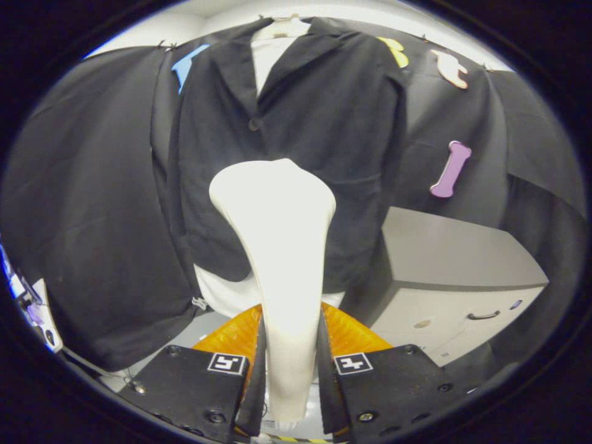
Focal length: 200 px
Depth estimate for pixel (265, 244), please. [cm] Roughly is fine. Maybe 13 cm.
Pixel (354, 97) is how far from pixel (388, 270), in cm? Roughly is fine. I get 30 cm.
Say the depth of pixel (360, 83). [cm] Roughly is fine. Around 22 cm.
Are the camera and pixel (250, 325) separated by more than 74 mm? Yes.
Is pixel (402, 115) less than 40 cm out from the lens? Yes.
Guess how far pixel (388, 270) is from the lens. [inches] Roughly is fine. Approximately 10 in.
